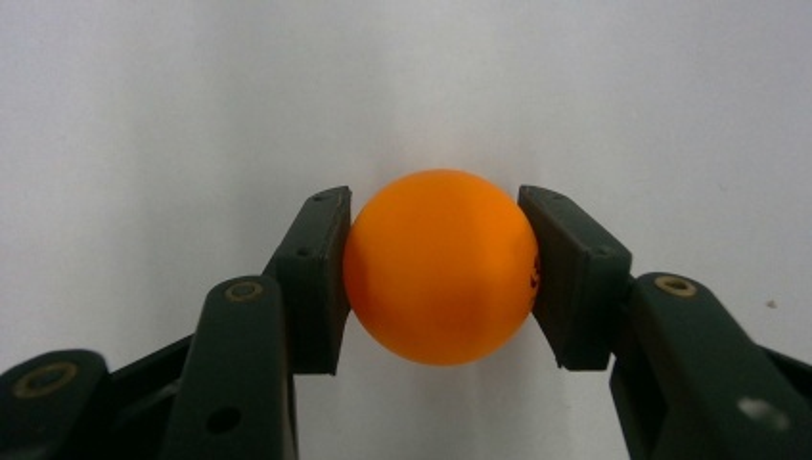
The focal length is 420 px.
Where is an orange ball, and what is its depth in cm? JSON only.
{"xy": [441, 252], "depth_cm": 7.7}
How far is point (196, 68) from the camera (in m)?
0.117
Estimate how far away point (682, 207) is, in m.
0.114
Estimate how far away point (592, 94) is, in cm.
11.5
